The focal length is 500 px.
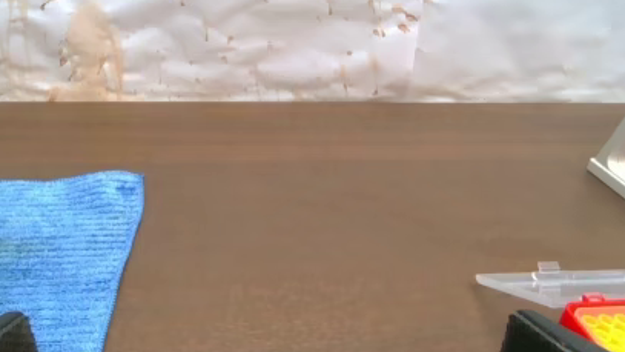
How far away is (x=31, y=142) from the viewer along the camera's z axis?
0.486 meters

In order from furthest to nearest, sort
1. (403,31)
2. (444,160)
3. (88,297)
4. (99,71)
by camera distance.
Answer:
1. (403,31)
2. (99,71)
3. (444,160)
4. (88,297)

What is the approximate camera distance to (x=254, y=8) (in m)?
0.575

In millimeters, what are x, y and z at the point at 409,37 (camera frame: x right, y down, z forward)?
(119, -172, 630)

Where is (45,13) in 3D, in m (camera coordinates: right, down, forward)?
(-0.306, -0.187, 0.532)

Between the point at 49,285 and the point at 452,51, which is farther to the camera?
the point at 452,51

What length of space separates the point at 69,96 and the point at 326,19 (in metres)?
0.328

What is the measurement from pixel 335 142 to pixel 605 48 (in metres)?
0.409

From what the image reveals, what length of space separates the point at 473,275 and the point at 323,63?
338mm

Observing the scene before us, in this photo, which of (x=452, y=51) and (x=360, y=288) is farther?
(x=452, y=51)

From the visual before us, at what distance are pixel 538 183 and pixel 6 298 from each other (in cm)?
47.4

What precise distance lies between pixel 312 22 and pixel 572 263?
37.2 centimetres

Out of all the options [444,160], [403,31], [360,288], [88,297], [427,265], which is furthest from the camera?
[403,31]

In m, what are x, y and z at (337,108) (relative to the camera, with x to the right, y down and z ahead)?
(0.029, -0.085, 0.626)

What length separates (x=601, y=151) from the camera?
545 millimetres

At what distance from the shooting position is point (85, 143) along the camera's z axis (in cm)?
49.4

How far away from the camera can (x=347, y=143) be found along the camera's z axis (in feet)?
1.802

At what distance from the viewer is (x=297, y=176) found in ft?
1.578

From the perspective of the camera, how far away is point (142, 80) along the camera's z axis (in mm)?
591

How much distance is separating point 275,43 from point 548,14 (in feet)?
1.142

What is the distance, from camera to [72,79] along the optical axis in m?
0.574

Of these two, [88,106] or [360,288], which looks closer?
[360,288]

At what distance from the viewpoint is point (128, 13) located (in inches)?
21.68
